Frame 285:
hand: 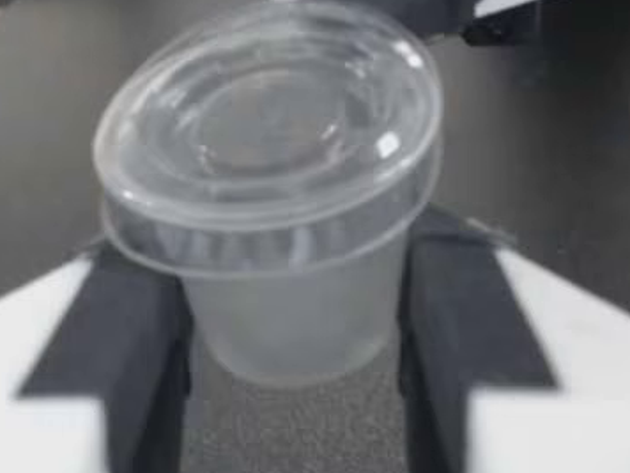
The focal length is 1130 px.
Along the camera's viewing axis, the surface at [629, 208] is thirty-eight centimetres out.
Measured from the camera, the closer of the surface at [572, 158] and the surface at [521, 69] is the surface at [572, 158].
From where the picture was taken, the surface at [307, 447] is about thirty centimetres away.
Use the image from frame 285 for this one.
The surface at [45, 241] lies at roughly forty centimetres from the camera.
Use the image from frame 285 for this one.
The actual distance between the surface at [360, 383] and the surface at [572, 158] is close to fourteen centimetres.
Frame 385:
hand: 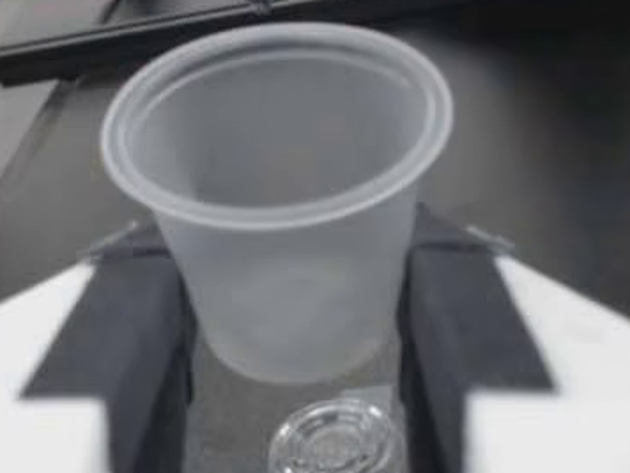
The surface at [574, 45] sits fifty-nine centimetres from the camera.
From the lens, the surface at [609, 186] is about forty-eight centimetres away.
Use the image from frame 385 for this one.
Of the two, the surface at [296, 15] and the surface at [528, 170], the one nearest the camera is the surface at [528, 170].
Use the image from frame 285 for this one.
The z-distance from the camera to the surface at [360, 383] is thirty-two centimetres.
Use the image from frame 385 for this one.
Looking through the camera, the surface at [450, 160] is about fifty-two centimetres away.
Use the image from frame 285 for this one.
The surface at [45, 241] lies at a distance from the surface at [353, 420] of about fifteen centimetres.
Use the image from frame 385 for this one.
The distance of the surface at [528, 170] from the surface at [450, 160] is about four centimetres.
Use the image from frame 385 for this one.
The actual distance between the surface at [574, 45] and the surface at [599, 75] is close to four centimetres.
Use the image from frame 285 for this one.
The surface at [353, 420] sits thirty-one centimetres from the camera.
